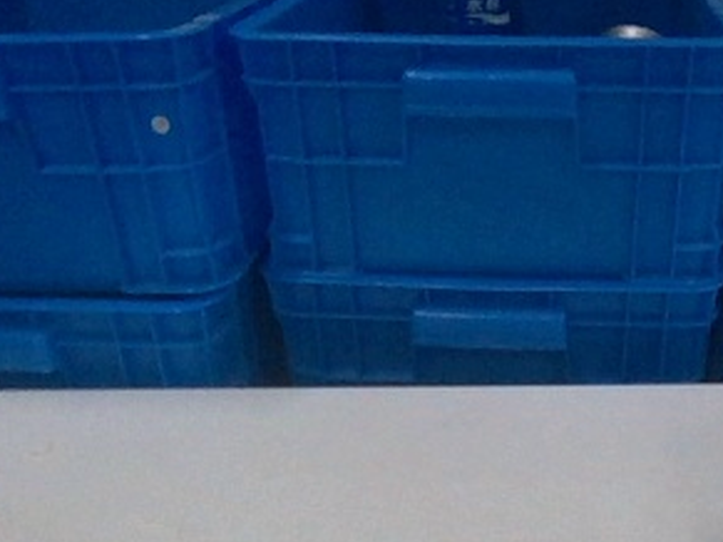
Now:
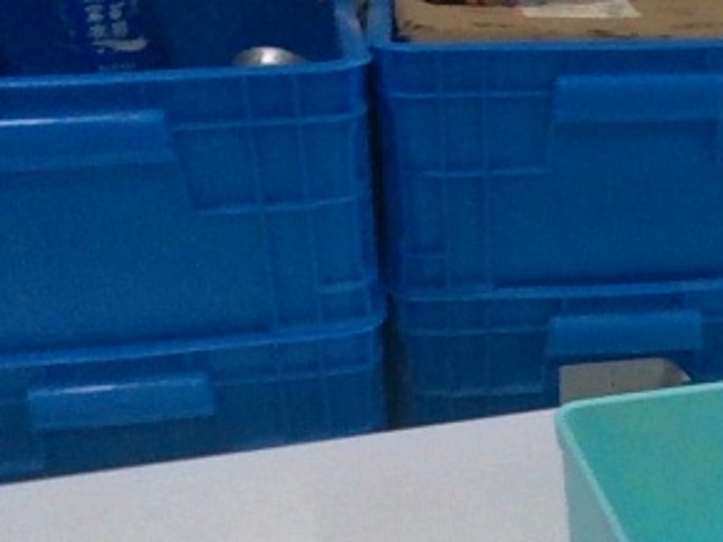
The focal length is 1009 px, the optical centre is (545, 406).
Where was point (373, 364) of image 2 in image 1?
[710, 322]
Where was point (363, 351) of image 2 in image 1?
[704, 309]
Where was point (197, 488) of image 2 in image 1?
[556, 410]
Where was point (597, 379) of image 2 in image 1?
out of view
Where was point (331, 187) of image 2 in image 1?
[704, 153]
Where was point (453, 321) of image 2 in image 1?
out of view
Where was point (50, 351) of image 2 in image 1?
[437, 278]
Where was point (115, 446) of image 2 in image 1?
[475, 369]
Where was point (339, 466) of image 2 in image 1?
[681, 407]
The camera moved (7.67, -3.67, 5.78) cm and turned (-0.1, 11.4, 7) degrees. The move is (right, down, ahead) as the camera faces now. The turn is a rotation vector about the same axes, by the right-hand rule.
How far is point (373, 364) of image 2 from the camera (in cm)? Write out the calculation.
Match in image 1: (710, 322)
Lens distortion: small
With the camera's turn undone = (710, 322) rotated by (0.1, -11.4, -7) degrees = (497, 314)
Parallax in x = 497 - 373 = 124 px
Pixels from centre = 497 - 545 = -48 px
Depth = (focal length × move right - pixels from centre × move ahead) / parallax = (1009 × 7.67 - (-48) × 5.78) / 124 = (7739.03 - (-277.44)) / 124 = 8016.47 / 124 = 64.6 cm
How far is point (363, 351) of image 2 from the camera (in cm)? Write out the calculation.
Match in image 1: (704, 309)
Lens distortion: small
With the camera's turn undone = (704, 309) rotated by (0.1, -11.4, -7) degrees = (489, 302)
Parallax in x = 489 - 363 = 126 px
Pixels from centre = 489 - 545 = -56 px
Depth = (focal length × move right - pixels from centre × move ahead) / parallax = (1009 × 7.67 - (-56) × 5.78) / 126 = (7739.03 - (-323.68)) / 126 = 8062.71 / 126 = 64.0 cm
